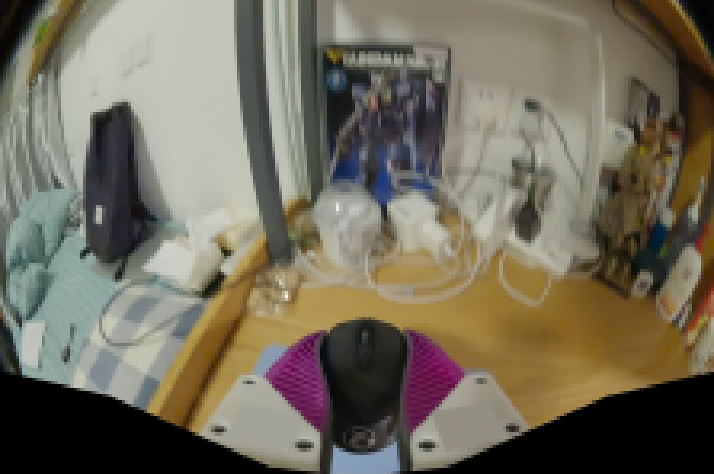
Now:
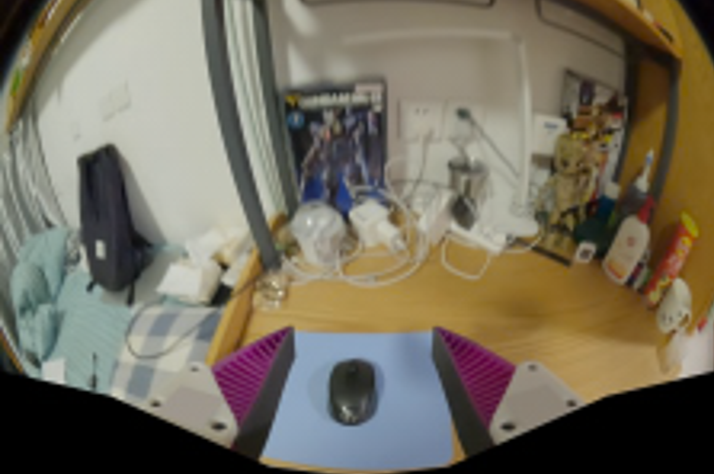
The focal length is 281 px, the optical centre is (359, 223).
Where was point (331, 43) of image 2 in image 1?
[387, 2]
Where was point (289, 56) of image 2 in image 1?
[336, 12]
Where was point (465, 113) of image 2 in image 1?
[535, 106]
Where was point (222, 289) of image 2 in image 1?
[219, 279]
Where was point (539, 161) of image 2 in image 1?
[603, 175]
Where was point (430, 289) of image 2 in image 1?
[482, 314]
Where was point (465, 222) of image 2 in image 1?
[529, 234]
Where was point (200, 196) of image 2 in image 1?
[212, 170]
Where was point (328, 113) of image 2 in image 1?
[377, 76]
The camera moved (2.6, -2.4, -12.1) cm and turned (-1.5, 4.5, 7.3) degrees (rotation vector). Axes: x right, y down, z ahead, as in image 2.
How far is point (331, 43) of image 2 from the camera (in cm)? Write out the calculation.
In image 1: (387, 2)
Lens distortion: too large to triangulate
Depth ≈ 46.9 cm
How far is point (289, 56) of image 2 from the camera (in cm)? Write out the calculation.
In image 1: (336, 12)
Lens distortion: too large to triangulate
Depth ≈ 48.8 cm
